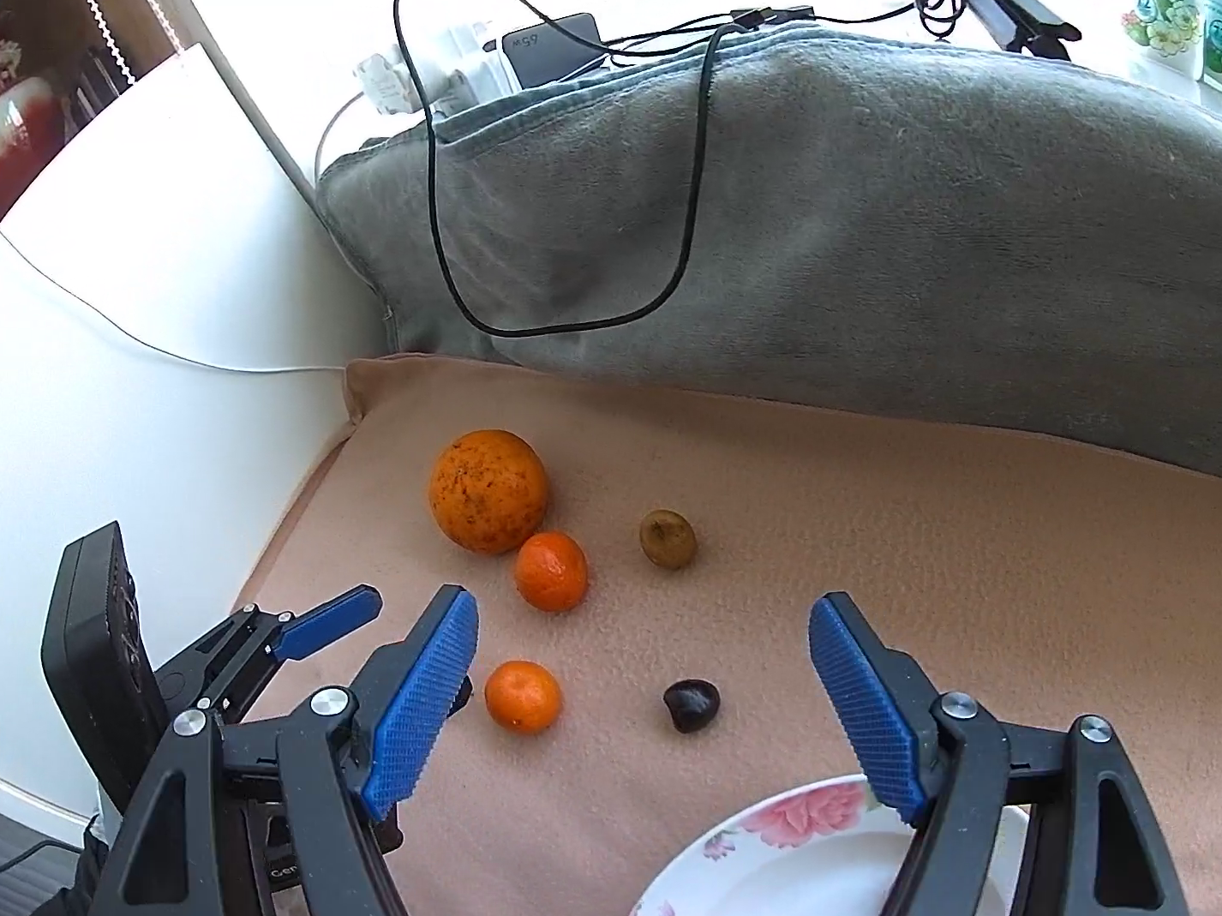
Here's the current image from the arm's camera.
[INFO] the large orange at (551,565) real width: 3.7 centimetres
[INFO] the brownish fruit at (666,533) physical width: 2.6 centimetres
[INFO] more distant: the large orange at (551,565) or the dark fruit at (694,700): the large orange
